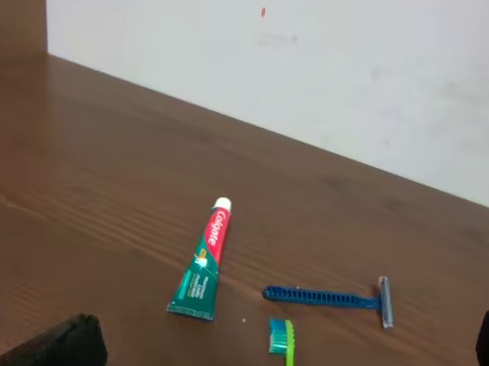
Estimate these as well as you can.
Operator: fingertips to the toothpaste tube at x=194, y=302 under 40 centimetres?
a. Yes
b. No
Robot: a
Operator: How far off are the gripper fingertips from the blue ribbed handle at x=285, y=294?
a. 24.4 centimetres
b. 15.1 centimetres
Robot: a
